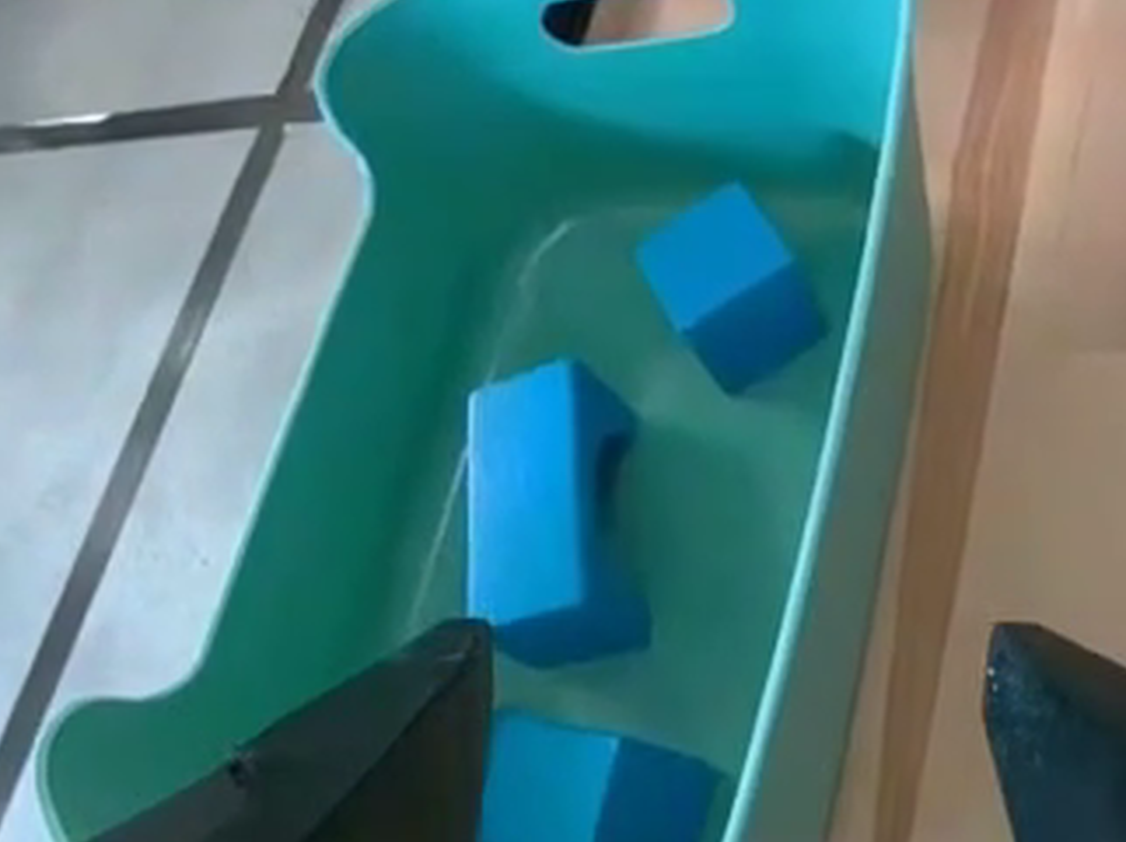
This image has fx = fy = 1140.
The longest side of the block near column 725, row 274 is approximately 1.6 inches.
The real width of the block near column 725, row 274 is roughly 1.1 inches.
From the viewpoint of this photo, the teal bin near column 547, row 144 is 11.3 inches away.
